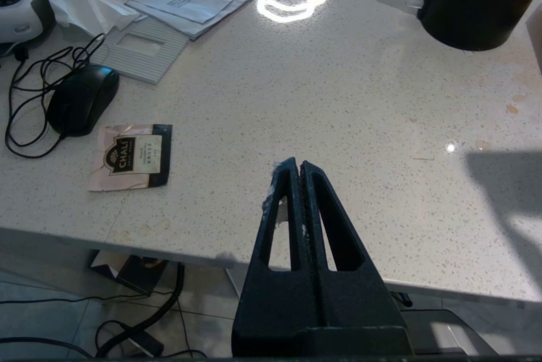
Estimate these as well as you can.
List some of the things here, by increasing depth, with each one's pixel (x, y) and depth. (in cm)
1. pink tea bag packet: [126, 157]; 38.3 cm
2. black computer mouse: [76, 105]; 40.2 cm
3. black cylindrical pot: [471, 25]; 45.2 cm
4. gray plastic plate: [128, 62]; 46.1 cm
5. white paper sheet: [192, 29]; 48.7 cm
6. black box: [141, 275]; 98.8 cm
7. black power adapter: [149, 346]; 104.5 cm

